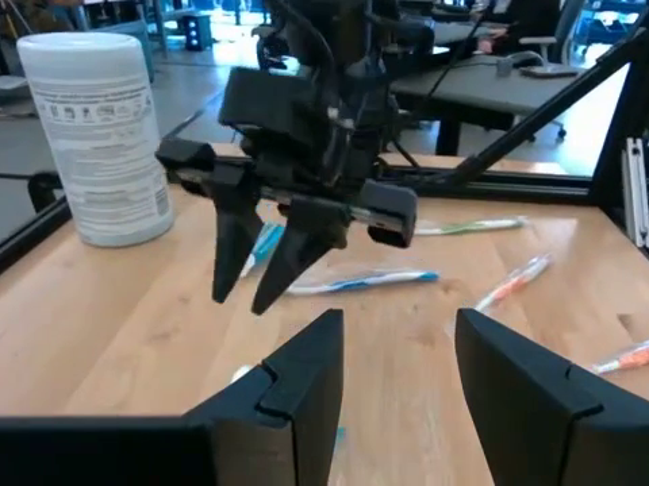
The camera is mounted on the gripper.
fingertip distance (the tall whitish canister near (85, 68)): 42.9 cm
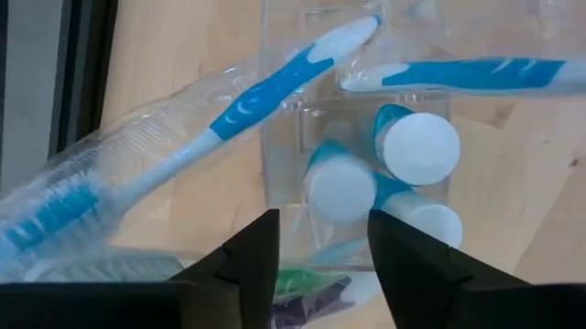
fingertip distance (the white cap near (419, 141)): 4.3 cm
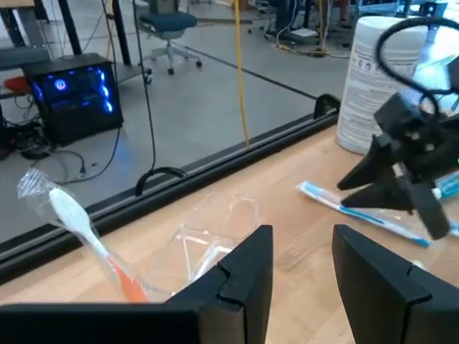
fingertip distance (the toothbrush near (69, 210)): 16.1 cm
